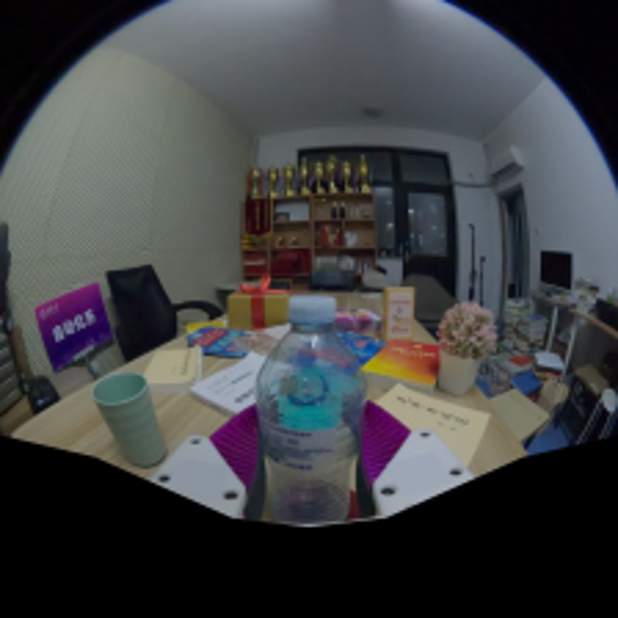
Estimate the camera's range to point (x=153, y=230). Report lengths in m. 1.69m
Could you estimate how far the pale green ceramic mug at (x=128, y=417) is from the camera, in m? 0.18m
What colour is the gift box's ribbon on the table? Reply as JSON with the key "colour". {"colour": "red"}
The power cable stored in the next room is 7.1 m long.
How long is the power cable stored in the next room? 7.1 m long
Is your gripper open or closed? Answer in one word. Open
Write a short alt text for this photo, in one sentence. A wide-angle view of a cluttered office table, with a row of gold trophies on a shelf in the background.
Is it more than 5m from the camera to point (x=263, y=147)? No
